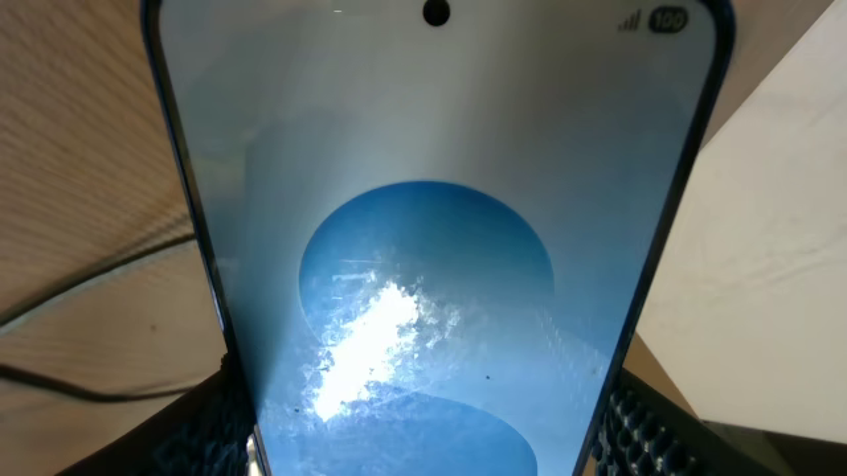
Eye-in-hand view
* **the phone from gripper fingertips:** 2 in
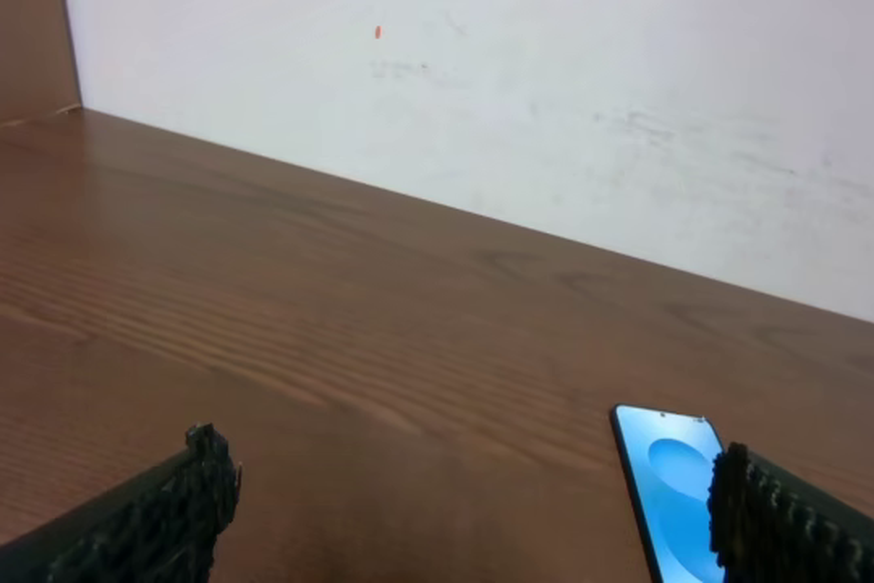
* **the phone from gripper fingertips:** 11 in
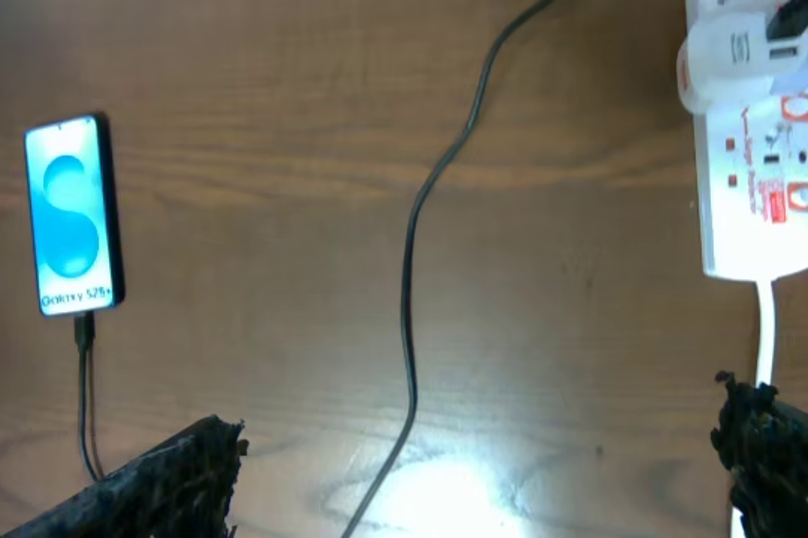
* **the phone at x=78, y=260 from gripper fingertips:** 17 in
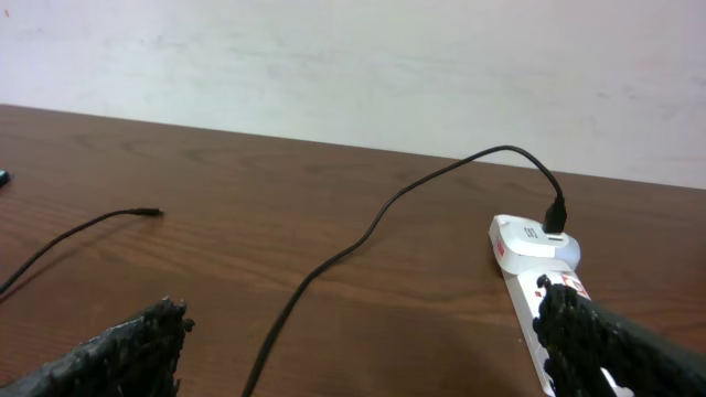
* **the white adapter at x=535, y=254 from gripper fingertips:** 11 in
